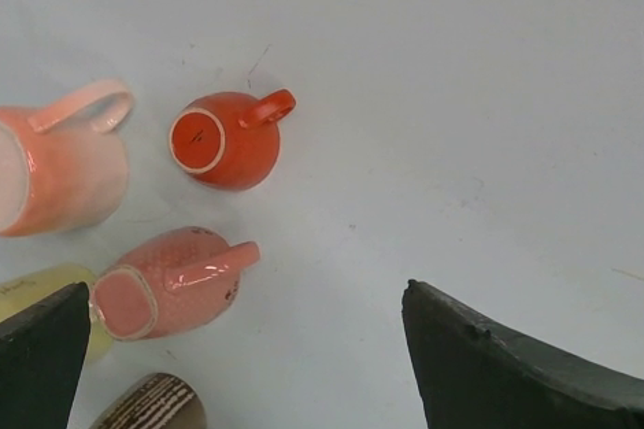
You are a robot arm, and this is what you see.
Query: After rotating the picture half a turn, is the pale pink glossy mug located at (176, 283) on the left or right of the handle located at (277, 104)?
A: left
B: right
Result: B: right
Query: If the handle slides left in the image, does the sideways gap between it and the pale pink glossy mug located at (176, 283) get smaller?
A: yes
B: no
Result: A: yes
